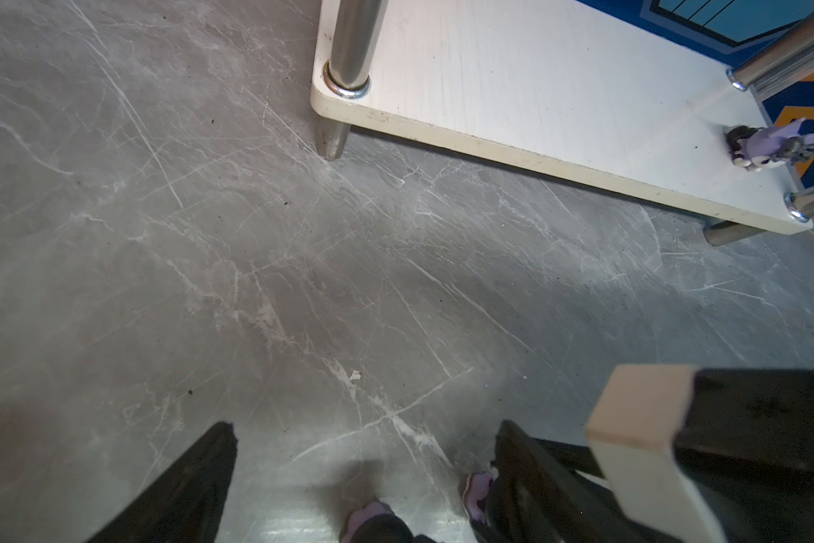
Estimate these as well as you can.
Only counting the approach direction, the chrome leg at [332, 131] is forward of the fingertip plane by 0.18 m.
